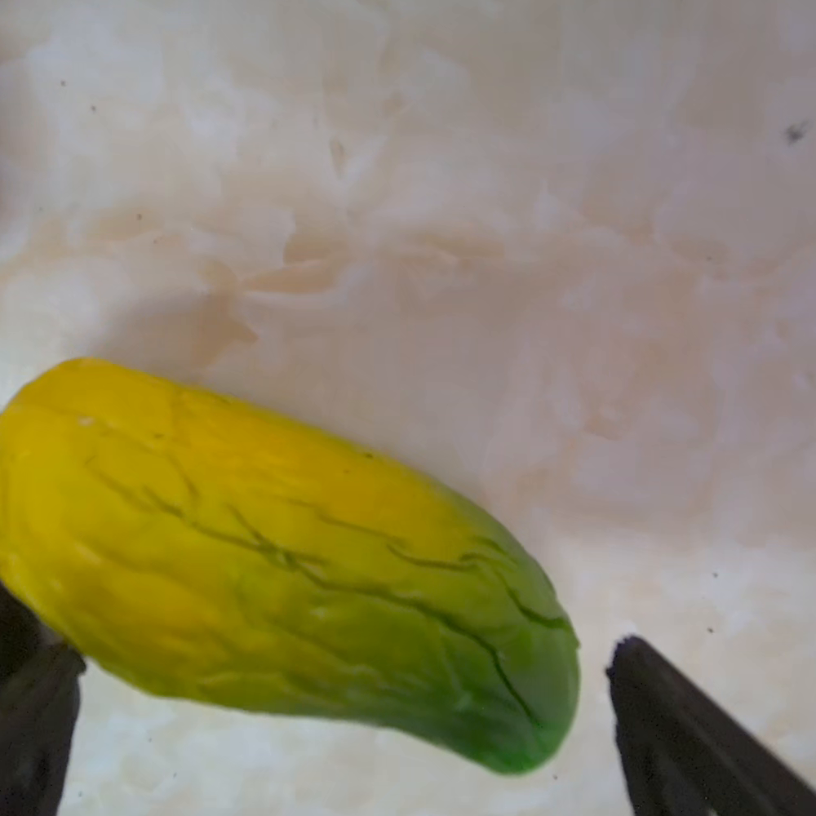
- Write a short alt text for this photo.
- A wrinkled yellow and green fruit or vegetable lies on a pale marbled surface near two dark gripper fingers.
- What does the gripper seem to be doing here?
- Reaching to pick something up
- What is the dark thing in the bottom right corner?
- It looks like one of the gripper's fingers.
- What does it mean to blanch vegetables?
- Boil briefly, then chill in ice water
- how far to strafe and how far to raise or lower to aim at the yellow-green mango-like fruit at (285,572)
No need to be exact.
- 8mm to the left / 18mm up
